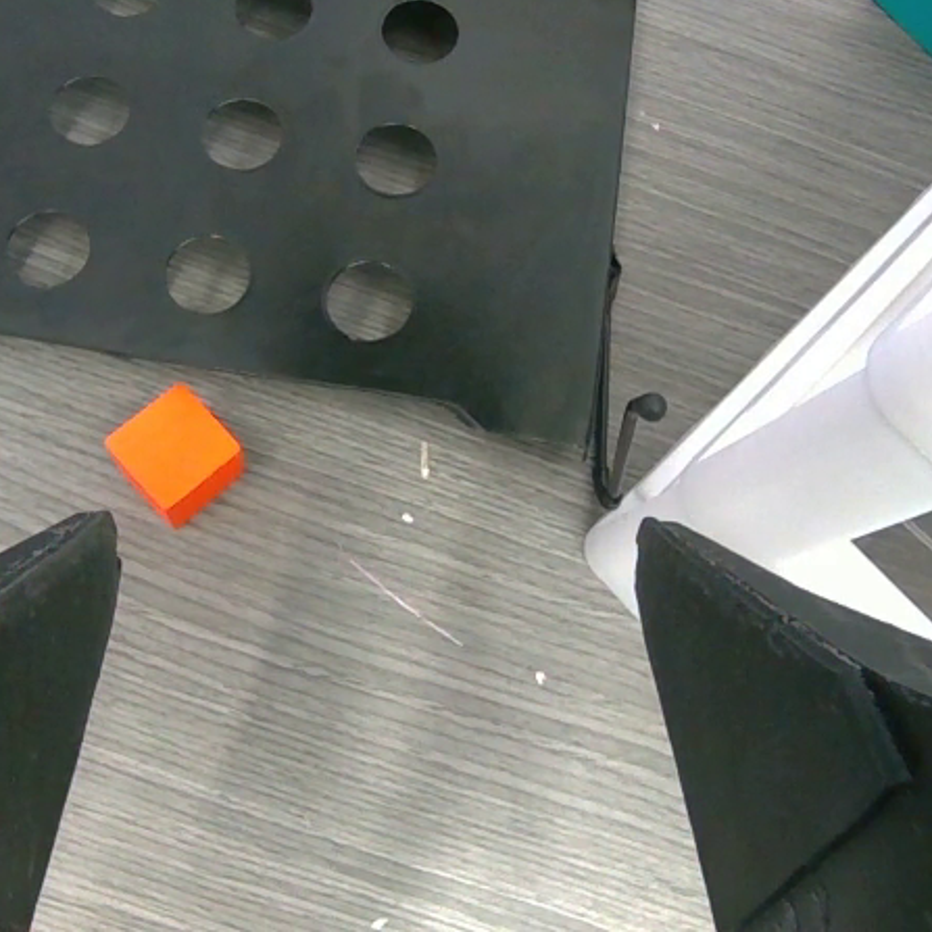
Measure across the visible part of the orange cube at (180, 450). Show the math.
Actual size ≈ 2.6 cm
Edges: (136, 488), (217, 420)
Apparent size = sqrt((217 - 136)^2 + (488 - 420)^2) = 106 px
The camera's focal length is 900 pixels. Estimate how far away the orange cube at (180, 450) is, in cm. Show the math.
Distance = focal length * actual size / apparent size = 900 * 2.6 / 106 = 22.1 cm
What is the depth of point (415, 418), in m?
0.258
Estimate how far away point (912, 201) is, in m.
0.303
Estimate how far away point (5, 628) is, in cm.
10.7
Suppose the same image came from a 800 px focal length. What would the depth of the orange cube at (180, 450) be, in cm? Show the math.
Distance = focal length * actual size / apparent size = 800 * 2.6 / 106 = 19.6 cm
